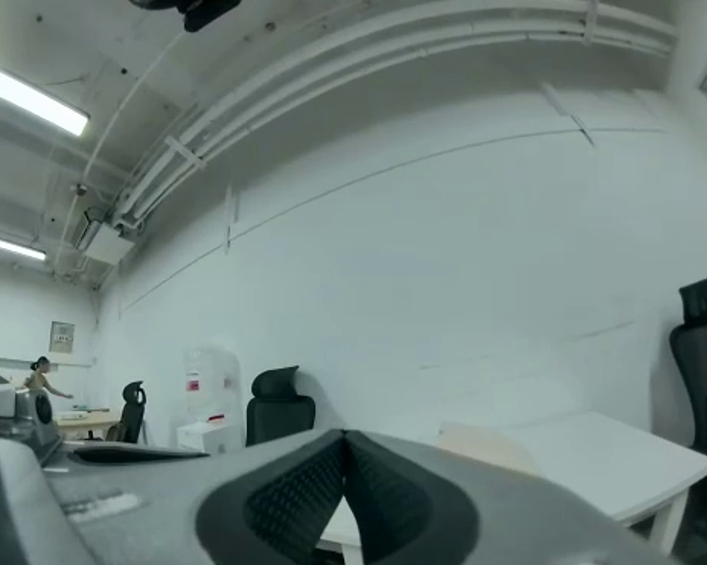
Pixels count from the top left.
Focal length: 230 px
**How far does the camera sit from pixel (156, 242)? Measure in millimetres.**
Roughly 2275 millimetres.

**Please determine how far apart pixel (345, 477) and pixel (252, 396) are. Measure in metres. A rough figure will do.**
They're about 1.36 metres apart.

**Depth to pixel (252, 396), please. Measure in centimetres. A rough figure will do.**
About 117 centimetres from the camera.

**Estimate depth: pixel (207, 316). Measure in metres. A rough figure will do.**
Close to 1.51 metres.

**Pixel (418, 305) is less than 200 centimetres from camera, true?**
yes

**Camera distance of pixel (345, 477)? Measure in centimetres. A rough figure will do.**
Around 9 centimetres.

